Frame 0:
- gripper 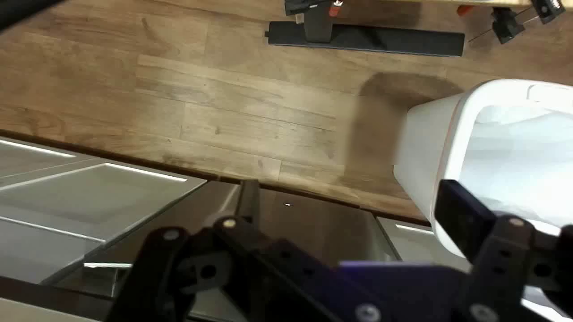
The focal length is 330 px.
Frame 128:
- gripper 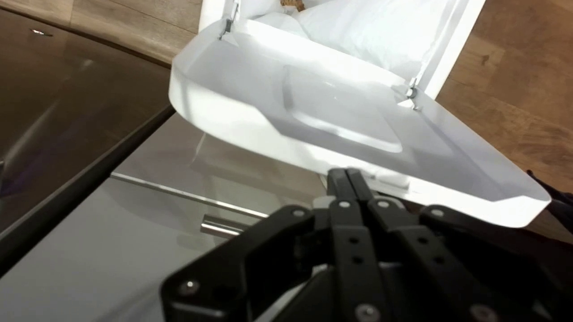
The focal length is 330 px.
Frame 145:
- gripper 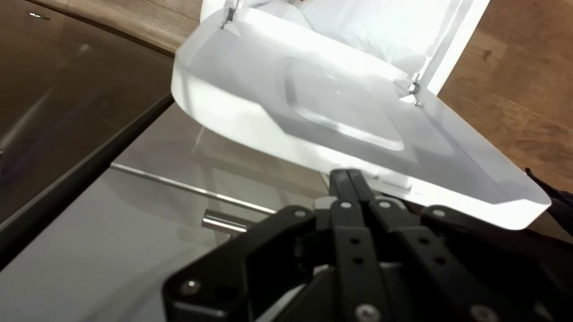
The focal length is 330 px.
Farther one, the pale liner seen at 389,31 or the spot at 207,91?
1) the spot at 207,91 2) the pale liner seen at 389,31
2) the pale liner seen at 389,31
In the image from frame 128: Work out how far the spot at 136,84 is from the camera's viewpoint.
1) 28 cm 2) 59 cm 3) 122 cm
2) 59 cm
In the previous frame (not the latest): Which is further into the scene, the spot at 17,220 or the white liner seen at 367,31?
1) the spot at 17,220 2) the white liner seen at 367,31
2) the white liner seen at 367,31
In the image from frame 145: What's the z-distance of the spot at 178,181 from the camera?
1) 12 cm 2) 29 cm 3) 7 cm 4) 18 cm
2) 29 cm
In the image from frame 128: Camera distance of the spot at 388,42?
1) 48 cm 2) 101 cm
1) 48 cm
